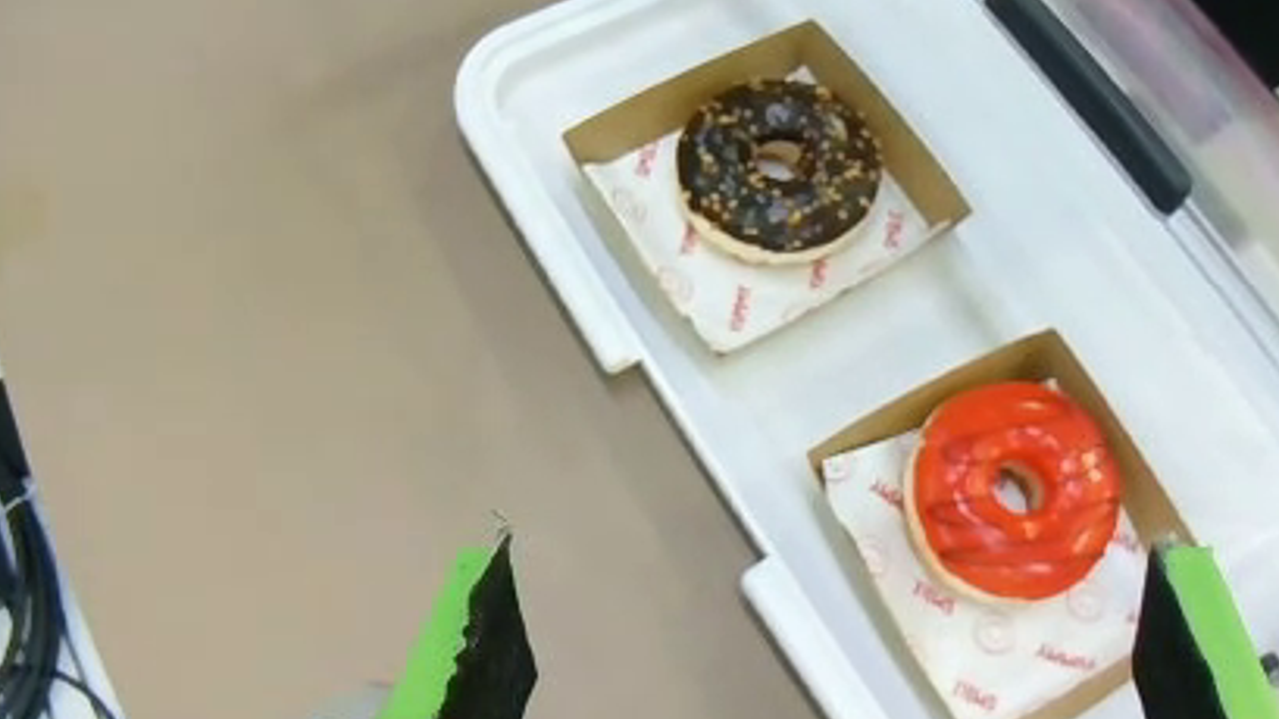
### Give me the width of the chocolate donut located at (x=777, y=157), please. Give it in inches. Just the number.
3.6

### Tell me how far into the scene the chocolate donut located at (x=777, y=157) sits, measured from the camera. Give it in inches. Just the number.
20.1

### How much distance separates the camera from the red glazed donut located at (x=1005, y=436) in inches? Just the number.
17.9

